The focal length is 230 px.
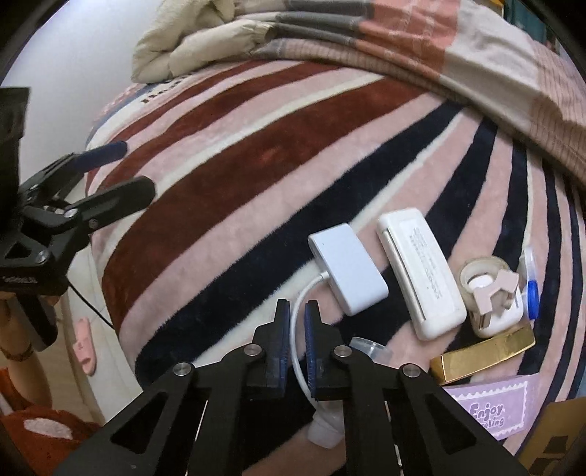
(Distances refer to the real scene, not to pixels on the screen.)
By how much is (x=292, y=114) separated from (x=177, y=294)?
0.21 meters

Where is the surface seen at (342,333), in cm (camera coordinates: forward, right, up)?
(11.8, 2.8, -4.7)

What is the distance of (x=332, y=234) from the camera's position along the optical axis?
13.5 centimetres

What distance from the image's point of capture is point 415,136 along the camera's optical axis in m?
0.19

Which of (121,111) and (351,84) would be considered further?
(121,111)

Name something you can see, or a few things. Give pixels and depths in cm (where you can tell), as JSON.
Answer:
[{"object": "purple box", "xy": [494, 406]}, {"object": "gold bar box", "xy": [483, 355]}, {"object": "white adapter", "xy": [348, 267], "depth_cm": 12.4}, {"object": "cardboard box", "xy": [553, 439]}, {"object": "white cable", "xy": [293, 326]}, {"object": "white flat case", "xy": [421, 275], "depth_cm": 11.3}]

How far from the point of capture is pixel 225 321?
0.412 feet

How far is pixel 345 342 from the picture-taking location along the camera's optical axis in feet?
0.38

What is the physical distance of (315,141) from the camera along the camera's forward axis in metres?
0.19

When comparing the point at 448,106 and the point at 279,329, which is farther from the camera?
the point at 448,106

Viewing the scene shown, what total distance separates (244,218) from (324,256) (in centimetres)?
6.6

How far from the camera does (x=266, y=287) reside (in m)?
0.13

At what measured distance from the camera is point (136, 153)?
232 millimetres

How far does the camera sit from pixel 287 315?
0.11 metres

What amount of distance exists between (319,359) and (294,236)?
0.288ft

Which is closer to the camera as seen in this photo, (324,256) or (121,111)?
(324,256)

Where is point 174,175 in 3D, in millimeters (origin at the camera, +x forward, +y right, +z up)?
(191, -114, 73)

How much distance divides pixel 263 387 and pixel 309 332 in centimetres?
3.4
